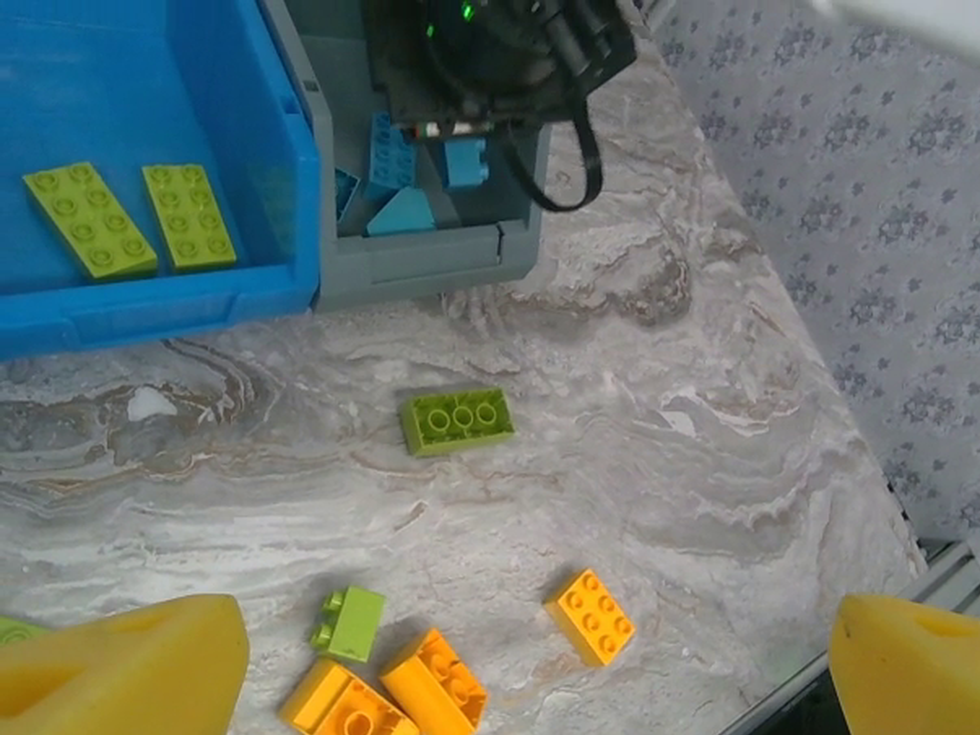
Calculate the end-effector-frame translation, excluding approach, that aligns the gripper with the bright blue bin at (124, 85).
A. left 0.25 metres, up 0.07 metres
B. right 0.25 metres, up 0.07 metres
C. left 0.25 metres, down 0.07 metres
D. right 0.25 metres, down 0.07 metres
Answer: A.
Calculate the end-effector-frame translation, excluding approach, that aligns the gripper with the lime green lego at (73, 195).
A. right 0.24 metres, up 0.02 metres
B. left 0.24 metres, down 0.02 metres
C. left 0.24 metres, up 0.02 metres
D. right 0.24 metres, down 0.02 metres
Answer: C.
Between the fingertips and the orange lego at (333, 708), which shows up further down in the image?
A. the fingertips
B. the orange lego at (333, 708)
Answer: B.
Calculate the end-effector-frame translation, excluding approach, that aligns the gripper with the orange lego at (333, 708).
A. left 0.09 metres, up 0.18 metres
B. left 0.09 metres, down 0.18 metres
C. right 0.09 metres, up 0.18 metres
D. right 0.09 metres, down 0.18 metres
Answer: B.
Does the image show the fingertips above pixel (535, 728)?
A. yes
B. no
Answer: A.
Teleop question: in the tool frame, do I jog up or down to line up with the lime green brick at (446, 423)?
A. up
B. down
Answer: B.
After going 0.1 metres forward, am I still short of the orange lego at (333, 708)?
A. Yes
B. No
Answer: A.
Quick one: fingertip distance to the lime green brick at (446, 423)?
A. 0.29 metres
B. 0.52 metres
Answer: A.
